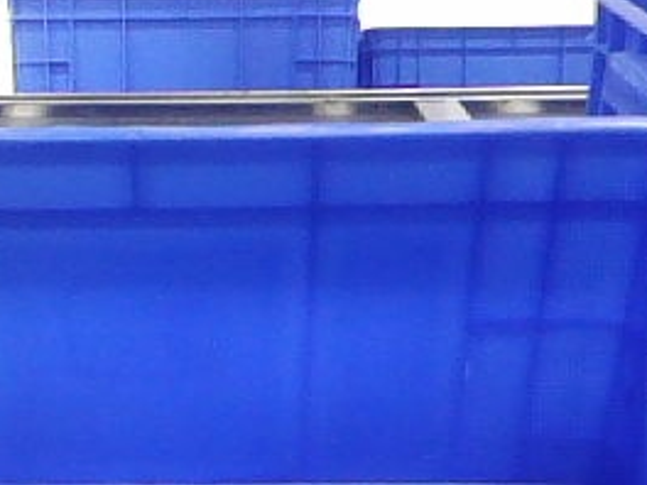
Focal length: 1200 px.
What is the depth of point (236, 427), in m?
0.492
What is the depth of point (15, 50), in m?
1.297
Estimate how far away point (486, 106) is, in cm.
99.5
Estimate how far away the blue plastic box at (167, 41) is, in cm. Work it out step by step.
True size ≈ 36.9 cm
Edges: (13, 43), (356, 39)
Size in pixels = √((356 − 13)² + (43 − 39)²) = 343 px
Distance from the camera = focal length × true size / size in pixels = 1200 × 36.9 / 343 = 129.1 cm
